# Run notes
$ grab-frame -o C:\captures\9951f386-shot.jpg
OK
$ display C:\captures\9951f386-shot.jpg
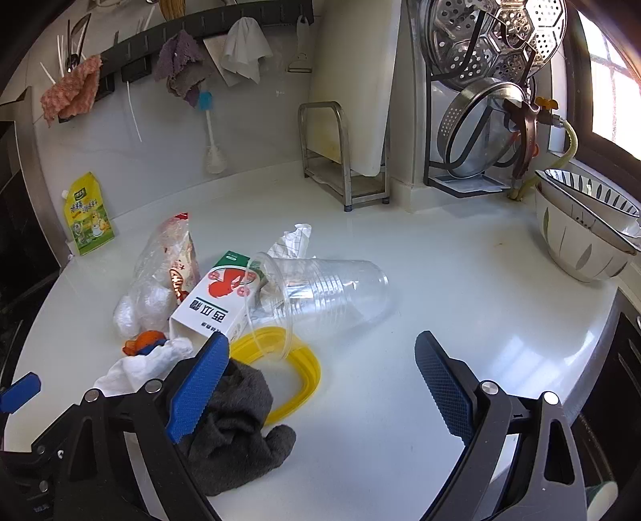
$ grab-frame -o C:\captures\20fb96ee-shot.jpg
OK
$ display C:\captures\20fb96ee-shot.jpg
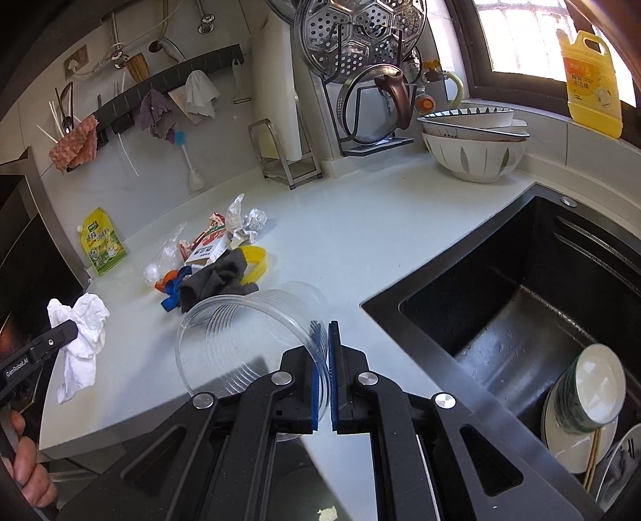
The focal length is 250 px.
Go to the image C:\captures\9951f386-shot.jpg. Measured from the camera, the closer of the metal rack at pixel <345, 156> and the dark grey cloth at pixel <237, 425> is the dark grey cloth.
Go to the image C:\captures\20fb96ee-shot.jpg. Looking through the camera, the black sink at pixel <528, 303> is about 0.346 m away.
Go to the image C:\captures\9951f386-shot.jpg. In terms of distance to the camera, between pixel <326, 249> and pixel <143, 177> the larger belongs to pixel <143, 177>.
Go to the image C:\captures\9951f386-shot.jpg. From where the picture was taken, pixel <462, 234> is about 0.304 m away.
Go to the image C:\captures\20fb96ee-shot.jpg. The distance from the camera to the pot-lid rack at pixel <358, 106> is 0.361 m.
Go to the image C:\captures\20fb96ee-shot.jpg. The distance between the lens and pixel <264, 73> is 0.402 m.
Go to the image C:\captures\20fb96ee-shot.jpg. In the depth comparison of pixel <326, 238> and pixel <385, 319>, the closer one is pixel <385, 319>.
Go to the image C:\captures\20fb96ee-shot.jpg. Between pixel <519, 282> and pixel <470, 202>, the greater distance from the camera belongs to pixel <519, 282>.
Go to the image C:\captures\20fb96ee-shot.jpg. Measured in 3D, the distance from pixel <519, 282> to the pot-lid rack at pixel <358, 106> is 0.449 m.
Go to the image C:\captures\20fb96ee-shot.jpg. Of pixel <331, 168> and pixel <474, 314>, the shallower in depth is pixel <474, 314>.
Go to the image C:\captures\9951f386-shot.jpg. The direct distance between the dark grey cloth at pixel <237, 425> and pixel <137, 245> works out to 0.427 m.
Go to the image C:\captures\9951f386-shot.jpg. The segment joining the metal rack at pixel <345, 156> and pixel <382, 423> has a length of 0.315 m.
